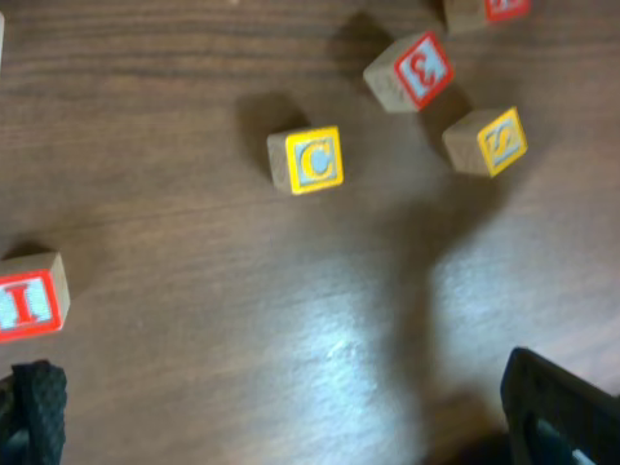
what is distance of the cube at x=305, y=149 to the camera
8.5in
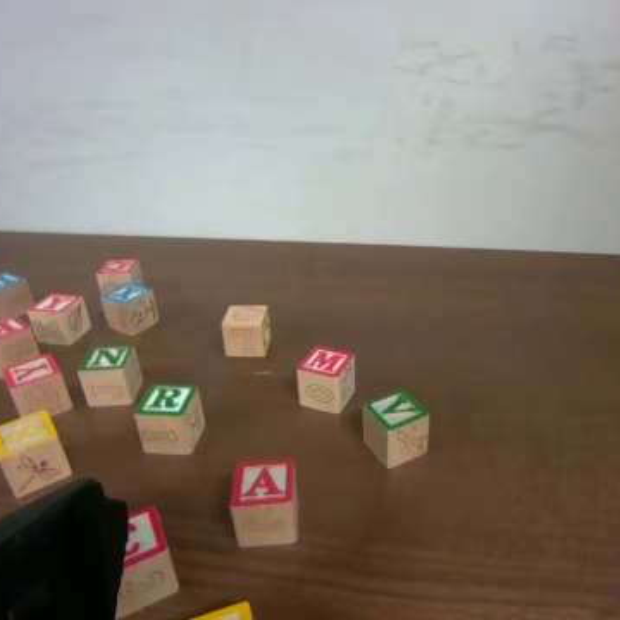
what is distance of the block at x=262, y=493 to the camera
10.9in
